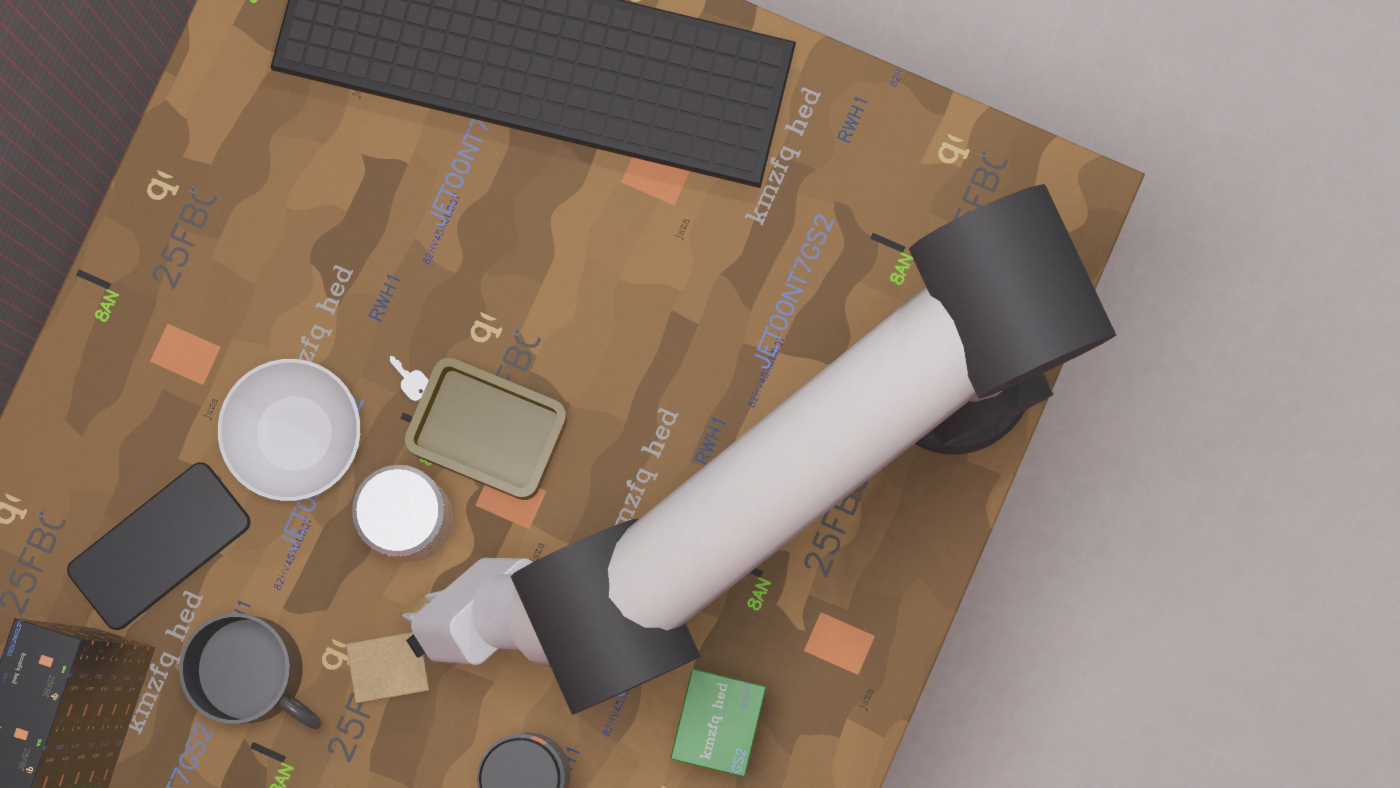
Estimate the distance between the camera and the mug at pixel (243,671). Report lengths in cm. 238 cm
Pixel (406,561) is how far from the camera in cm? 238 cm
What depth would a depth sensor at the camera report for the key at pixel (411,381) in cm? 241 cm
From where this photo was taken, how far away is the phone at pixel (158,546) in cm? 239 cm
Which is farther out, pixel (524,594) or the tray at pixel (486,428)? the tray at pixel (486,428)
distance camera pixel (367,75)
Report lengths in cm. 243 cm
